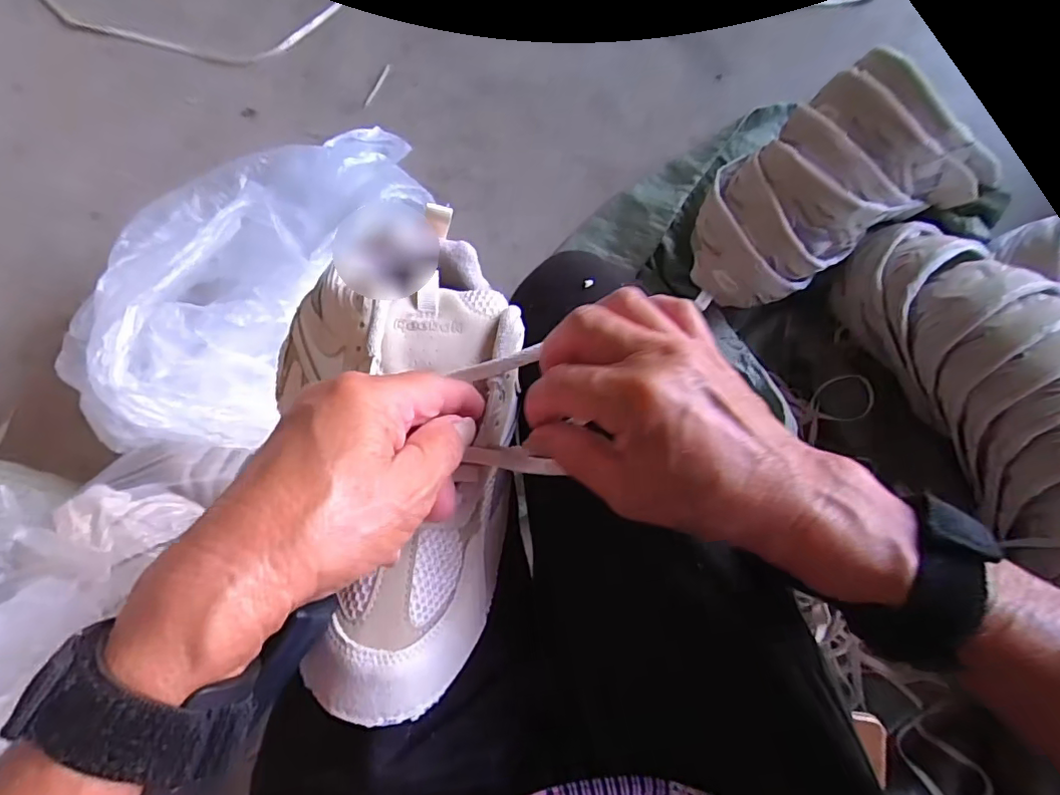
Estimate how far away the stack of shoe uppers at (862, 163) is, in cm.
59.3
